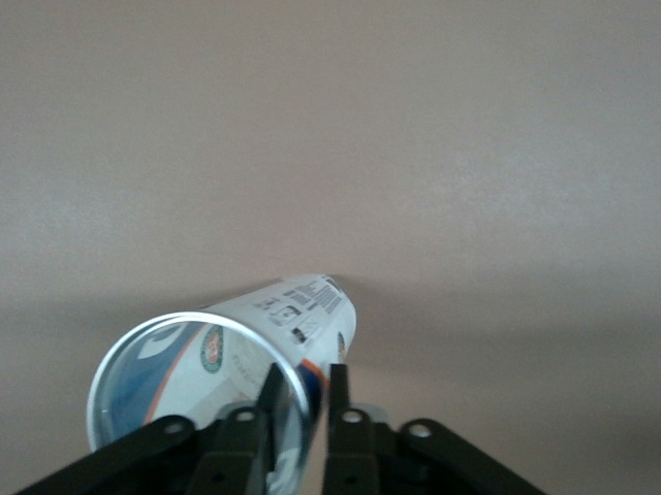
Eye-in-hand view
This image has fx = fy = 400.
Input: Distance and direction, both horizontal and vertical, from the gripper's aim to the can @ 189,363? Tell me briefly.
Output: 6cm left and 1cm up to line up with the can @ 189,363.
